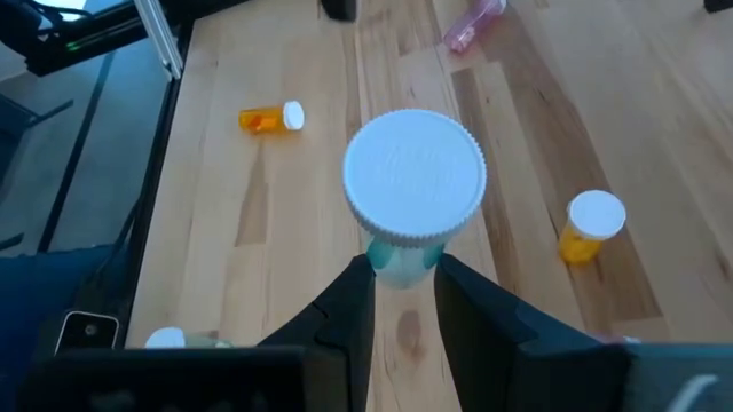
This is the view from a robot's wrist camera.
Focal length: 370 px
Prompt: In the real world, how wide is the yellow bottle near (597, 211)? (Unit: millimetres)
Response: approximately 23mm

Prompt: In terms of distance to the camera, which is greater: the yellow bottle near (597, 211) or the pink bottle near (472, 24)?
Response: the pink bottle

